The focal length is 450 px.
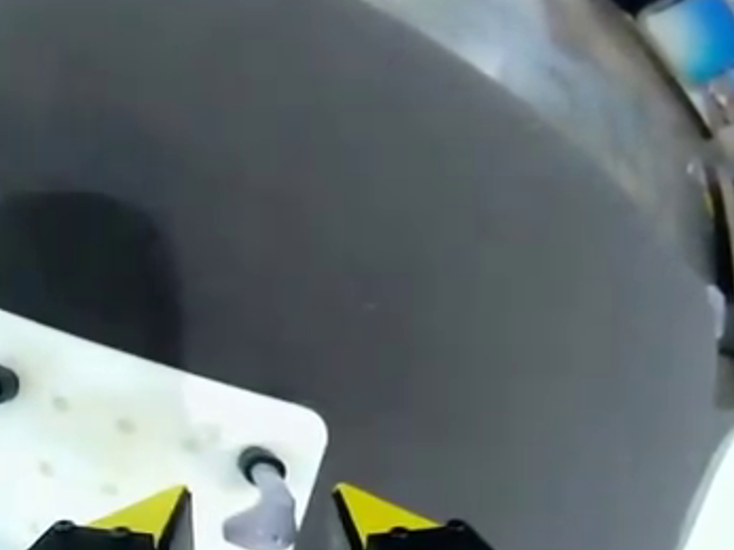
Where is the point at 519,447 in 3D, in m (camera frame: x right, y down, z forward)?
(0.067, 0.069, 0.171)

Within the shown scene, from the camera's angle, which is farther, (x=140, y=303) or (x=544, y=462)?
(x=544, y=462)

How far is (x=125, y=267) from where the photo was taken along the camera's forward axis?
116 millimetres

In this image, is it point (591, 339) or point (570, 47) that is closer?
point (591, 339)

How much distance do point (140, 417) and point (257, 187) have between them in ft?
0.260

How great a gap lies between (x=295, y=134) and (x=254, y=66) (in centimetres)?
3.1

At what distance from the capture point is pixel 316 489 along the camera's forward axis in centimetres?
13.1

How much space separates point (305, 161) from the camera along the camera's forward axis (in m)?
0.148

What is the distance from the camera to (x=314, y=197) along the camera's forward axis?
147 millimetres

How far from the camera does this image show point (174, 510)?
7.7cm

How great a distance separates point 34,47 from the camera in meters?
0.111

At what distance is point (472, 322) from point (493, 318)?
0.011 metres

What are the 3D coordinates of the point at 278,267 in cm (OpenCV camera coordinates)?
(-2.7, -0.2, 13.8)

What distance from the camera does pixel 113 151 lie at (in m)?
0.120

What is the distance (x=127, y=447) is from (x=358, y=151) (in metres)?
0.124

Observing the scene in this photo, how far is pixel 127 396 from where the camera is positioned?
0.106m

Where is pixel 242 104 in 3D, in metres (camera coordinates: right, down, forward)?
(-0.040, -0.059, 0.142)

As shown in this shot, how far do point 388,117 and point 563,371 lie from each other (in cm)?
13.3

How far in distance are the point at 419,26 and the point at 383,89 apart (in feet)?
4.143

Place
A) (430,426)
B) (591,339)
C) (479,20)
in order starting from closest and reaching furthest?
(430,426) → (591,339) → (479,20)

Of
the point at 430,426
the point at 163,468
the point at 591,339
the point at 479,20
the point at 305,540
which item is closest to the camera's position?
the point at 163,468

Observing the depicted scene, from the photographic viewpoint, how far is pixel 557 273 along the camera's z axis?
196mm
